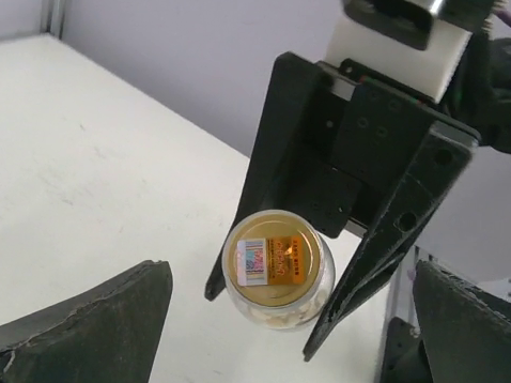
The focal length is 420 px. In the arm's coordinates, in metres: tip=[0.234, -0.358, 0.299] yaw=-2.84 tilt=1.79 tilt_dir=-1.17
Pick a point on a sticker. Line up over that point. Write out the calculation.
Sticker: pixel (271, 261)
Going straight down, the gripper lands at: (273, 295)
Gap right in the picture ≈ -0.004 m
Gap up in the picture ≈ 0.011 m
Picture right, in the arm's axes = (cos(yaw), sin(yaw)) = (cos(-2.84), sin(-2.84)) = (-0.955, -0.297)
Picture up, in the arm's axes = (-sin(yaw), cos(yaw)) = (0.297, -0.955)
Move = gap right × picture right + gap up × picture up = -0.004 × (-0.955, -0.297) + 0.011 × (0.297, -0.955) = (0.007, -0.009) m
New position = tip + move = (0.234, -0.358) + (0.007, -0.009) = (0.241, -0.367) m
Length of the move = √(0.007² + (-0.009)²) = 0.011 m
Lined up before the move (within 0.02 m)? 0.011 < 0.02, so yes
